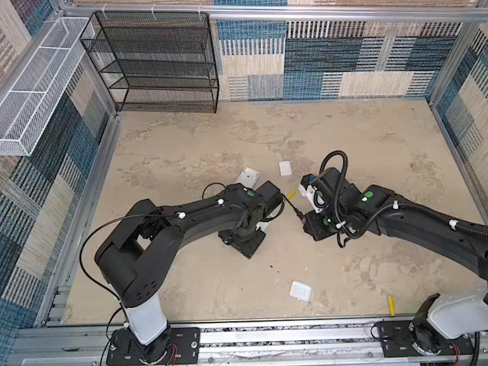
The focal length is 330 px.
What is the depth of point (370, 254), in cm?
88.2
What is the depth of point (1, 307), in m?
0.727
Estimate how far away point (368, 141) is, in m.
1.127
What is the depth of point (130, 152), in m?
1.099
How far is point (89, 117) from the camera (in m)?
1.116
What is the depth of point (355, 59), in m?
1.147
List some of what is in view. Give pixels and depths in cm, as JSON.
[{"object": "black mesh shelf rack", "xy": [150, 62], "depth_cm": 112.5}]
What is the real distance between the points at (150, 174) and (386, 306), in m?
0.750
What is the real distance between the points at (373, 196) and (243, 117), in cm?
66.2
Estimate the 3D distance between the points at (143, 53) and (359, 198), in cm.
83.6
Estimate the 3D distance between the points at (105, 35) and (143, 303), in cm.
79.8
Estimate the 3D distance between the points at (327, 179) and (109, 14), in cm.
75.1
